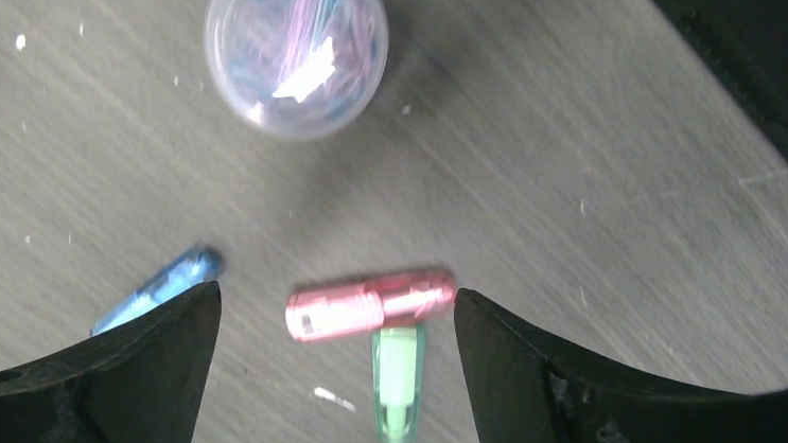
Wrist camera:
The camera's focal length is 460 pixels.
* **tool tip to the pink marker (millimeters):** 82
